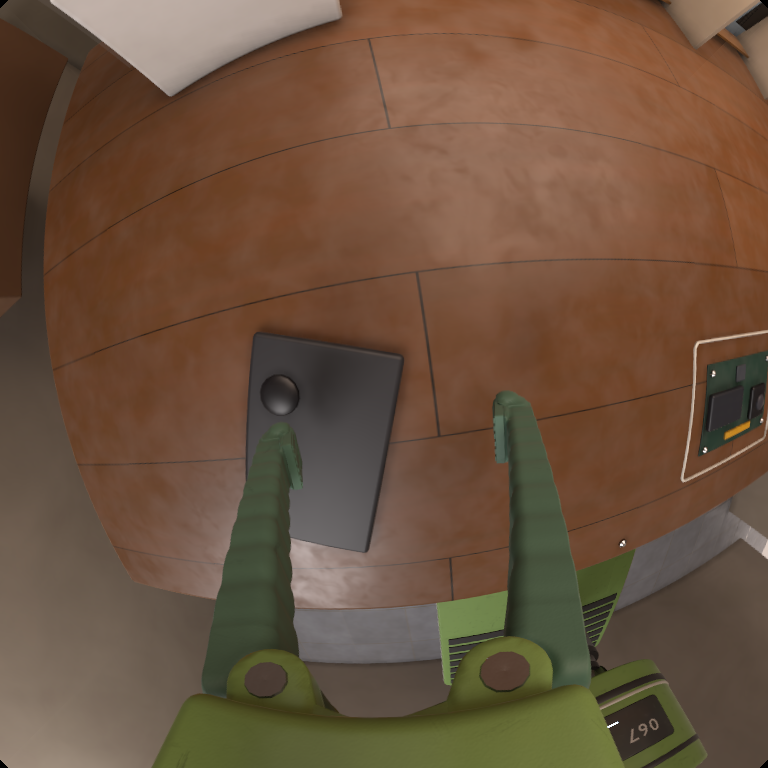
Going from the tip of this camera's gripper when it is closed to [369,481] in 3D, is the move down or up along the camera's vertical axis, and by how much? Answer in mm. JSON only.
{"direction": "down", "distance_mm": 50}

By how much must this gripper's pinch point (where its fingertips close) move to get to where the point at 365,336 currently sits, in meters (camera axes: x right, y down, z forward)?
(-0.023, -0.075, 0.031)

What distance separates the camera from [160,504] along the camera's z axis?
307mm

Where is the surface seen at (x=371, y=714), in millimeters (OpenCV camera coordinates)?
(-61, 1618, 992)

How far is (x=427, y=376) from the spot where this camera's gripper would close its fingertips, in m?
0.062

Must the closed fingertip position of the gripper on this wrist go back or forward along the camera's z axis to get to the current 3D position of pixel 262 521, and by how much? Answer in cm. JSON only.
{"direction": "back", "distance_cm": 12.1}

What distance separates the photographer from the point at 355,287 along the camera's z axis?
0.835ft

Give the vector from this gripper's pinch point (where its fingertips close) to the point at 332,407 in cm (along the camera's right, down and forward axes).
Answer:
(-5.0, -1.7, 3.3)

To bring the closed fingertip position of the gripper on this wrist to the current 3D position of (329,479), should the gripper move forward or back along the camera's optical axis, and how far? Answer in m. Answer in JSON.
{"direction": "forward", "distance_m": 0.046}

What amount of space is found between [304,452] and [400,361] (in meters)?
0.114

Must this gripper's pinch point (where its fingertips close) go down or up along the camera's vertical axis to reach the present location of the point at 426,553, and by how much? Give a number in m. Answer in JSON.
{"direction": "down", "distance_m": 0.138}

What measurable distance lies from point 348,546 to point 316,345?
0.195m

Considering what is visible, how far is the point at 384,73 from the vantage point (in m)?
0.211

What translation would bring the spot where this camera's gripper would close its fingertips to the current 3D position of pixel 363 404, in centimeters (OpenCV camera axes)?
(-2.5, -1.9, 3.1)

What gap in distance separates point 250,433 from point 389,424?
125mm

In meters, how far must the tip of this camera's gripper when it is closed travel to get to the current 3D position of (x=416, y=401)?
0.049

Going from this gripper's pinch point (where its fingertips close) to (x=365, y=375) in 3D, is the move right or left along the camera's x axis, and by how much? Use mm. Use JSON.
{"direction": "left", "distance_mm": 23}

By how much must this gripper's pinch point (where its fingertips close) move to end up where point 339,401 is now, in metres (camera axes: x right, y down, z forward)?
(-0.044, -0.022, 0.032)

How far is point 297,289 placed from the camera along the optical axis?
25.6 cm

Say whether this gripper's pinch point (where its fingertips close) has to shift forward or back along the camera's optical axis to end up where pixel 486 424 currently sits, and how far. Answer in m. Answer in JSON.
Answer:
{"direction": "forward", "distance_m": 0.041}
